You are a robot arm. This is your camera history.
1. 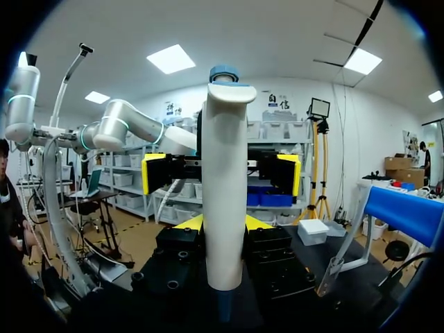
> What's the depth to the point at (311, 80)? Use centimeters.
roughly 207 centimetres
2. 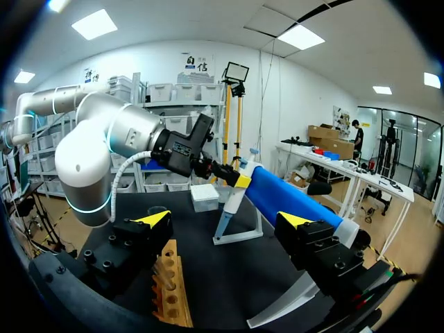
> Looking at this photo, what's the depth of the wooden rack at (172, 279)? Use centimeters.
roughly 20 centimetres
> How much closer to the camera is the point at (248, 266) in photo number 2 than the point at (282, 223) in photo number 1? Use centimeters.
145 centimetres
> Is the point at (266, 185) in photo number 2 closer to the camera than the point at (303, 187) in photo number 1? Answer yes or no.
yes
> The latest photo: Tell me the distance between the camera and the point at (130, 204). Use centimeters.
roughly 57 centimetres
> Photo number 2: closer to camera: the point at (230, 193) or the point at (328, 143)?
the point at (230, 193)
